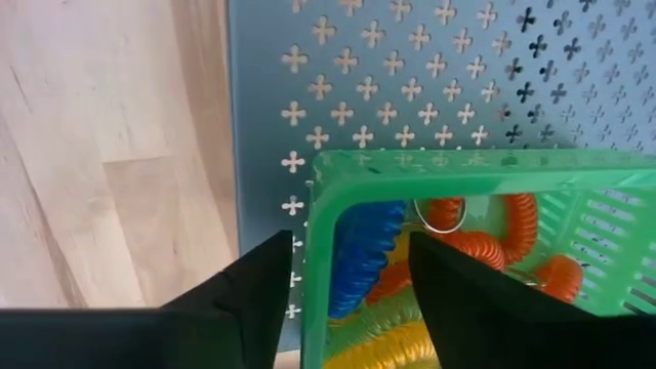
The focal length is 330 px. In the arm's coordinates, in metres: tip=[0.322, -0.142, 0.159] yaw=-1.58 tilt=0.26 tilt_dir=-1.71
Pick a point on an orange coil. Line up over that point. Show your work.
Orange coil: pixel (395, 275)
Going straight down, the gripper lands at: (349, 233)
Gap right in the picture ≈ 0.026 m
Gap up in the picture ≈ -0.033 m
Picture right, in the arm's axes = (cos(yaw), sin(yaw)) = (cos(-1.58), sin(-1.58)) = (-0.009, -1.000)
Picture up, in the arm's axes = (-sin(yaw), cos(yaw)) = (1.000, -0.009)
Move = gap right × picture right + gap up × picture up = 0.026 × (-0.009, -1.000) + (-0.033) × (1.000, -0.009) = (-0.033, -0.026) m
Target = tip + move = (0.322, -0.142) + (-0.033, -0.026) = (0.289, -0.168) m
Length of the move = √((-0.033)² + (-0.026)²) = 0.042 m
Lined up to begin with (within 0.02 m)? 0.042 ≥ 0.02, so no
